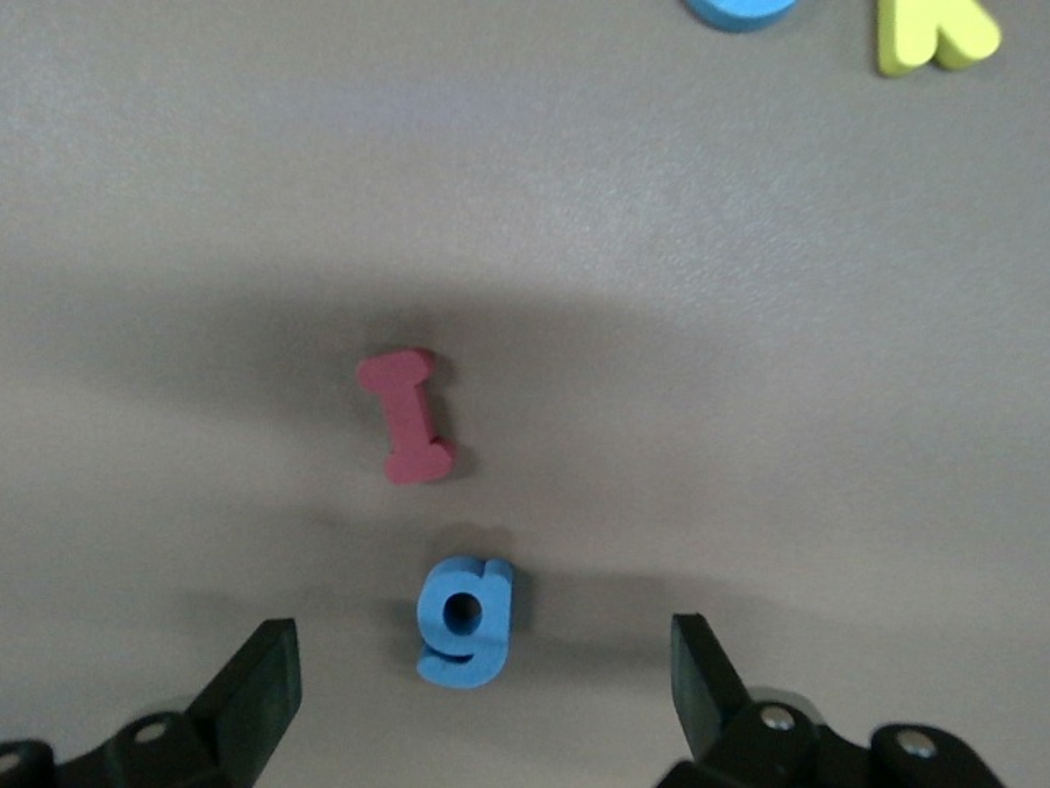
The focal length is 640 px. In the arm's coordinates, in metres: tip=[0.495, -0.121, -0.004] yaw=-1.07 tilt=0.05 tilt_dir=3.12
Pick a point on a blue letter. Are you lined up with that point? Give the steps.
Blue letter: pixel (465, 598)
Spot straight below the gripper: (486, 627)
Offset right in the image ≈ -0.007 m
Offset up in the image ≈ 0.006 m
Image right, in the arm's axes = (cos(yaw), sin(yaw)) = (cos(-1.07), sin(-1.07)) = (0.480, -0.877)
Image up, in the arm's axes = (-sin(yaw), cos(yaw)) = (0.877, 0.480)
Move = offset right × image right + offset up × image up = -0.007 × (0.480, -0.877) + 0.006 × (0.877, 0.480) = (0.002, 0.009) m
Goal = tip + move = (0.495, -0.121) + (0.002, 0.009) = (0.497, -0.112) m
Distance to move = √(0.002² + 0.009²) = 0.009 m
Lined up (within 0.02 m)? 0.009 < 0.02, so yes
